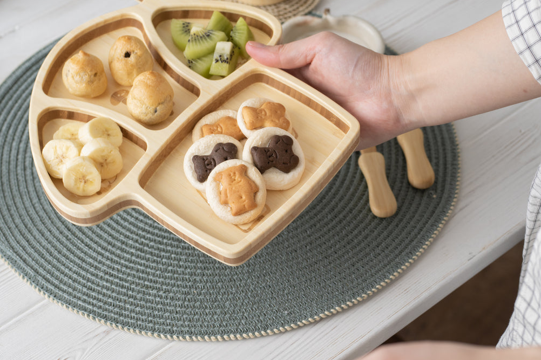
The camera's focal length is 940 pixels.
Between the beige woven placemat at column 278, row 10 and the green knitted placemat at column 176, row 269, the one that lies farther from the camera is the beige woven placemat.
Between the point at column 77, row 173 and the point at column 404, row 152, the one that lies farther from the camera is the point at column 404, row 152.
The bamboo divided plate at column 174, row 135 is at a depth of 0.66 m.
The distance between the lens and the point at column 121, row 268 is 0.67 m.
The camera sees the point at column 55, row 90 at a depth of 0.69 m.
